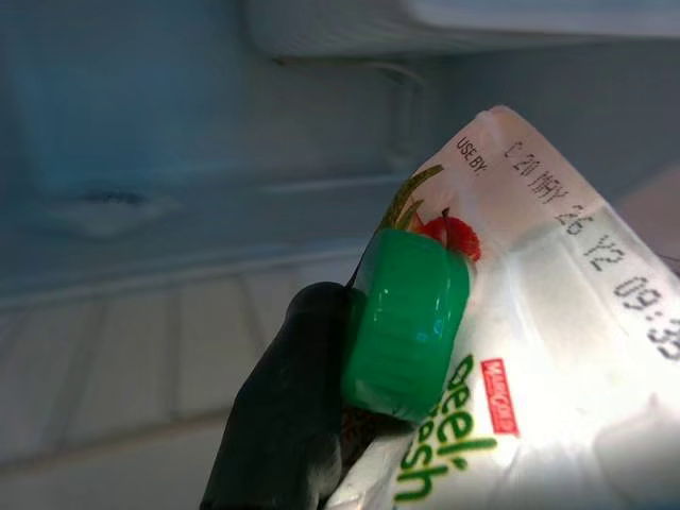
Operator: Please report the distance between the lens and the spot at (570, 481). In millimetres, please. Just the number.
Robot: 67
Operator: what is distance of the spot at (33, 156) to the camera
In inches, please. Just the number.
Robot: 11.2
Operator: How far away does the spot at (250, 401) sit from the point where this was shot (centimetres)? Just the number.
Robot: 6.1
